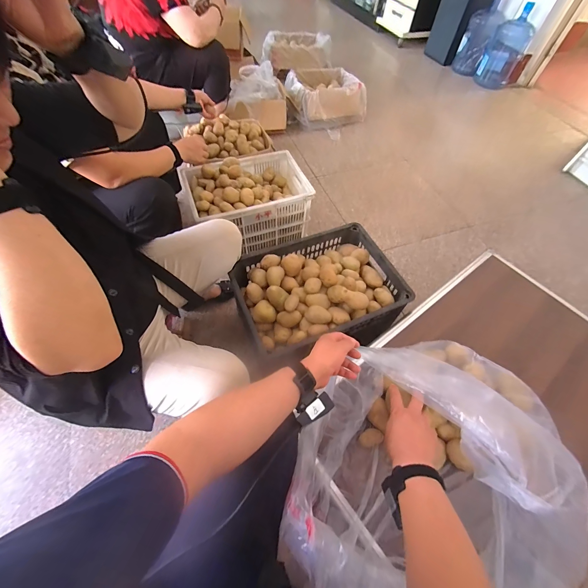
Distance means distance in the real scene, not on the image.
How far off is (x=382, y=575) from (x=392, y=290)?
0.682 meters

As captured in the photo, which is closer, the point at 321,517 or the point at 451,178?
the point at 321,517

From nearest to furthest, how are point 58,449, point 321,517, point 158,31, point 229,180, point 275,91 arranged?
point 321,517, point 58,449, point 229,180, point 158,31, point 275,91

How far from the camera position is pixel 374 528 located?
54.7 cm

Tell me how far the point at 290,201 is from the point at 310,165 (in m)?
0.684

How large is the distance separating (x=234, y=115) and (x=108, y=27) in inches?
25.48

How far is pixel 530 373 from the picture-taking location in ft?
2.456

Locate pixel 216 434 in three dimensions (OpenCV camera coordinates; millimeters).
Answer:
(-105, 190, 373)

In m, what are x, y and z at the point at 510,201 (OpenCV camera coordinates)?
(1.261, -0.537, 1.613)

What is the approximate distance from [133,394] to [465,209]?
1.758 meters

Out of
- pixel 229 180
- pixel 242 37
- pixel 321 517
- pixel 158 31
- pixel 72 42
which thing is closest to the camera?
pixel 72 42

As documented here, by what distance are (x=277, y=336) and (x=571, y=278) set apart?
5.549 ft

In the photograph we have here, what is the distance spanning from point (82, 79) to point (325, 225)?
1.118m

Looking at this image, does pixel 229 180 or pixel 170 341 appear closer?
pixel 170 341

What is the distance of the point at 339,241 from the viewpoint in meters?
1.034

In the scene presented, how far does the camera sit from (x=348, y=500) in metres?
0.573

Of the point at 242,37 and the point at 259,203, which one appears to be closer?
the point at 259,203

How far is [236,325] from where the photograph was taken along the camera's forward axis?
1.101 meters

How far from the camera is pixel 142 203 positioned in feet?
2.661

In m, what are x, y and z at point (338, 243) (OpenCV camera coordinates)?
(0.166, -0.189, 1.036)

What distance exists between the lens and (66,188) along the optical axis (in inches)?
22.26

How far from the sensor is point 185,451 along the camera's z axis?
352 mm

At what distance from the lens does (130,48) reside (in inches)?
48.61
